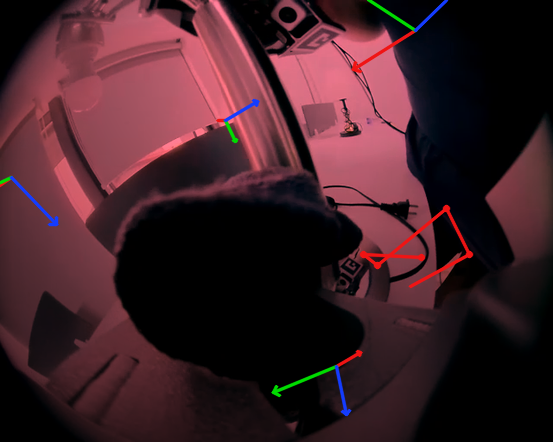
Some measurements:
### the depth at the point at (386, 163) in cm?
29.4

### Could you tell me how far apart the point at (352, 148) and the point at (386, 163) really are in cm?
22.0

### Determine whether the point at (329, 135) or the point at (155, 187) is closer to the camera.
point at (155, 187)

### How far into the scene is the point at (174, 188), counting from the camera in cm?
35.0

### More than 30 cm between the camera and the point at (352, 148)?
Yes

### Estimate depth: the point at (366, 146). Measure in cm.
42.8

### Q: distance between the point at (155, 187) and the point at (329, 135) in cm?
97.6

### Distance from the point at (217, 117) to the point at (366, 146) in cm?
80.4

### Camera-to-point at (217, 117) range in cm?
61.8

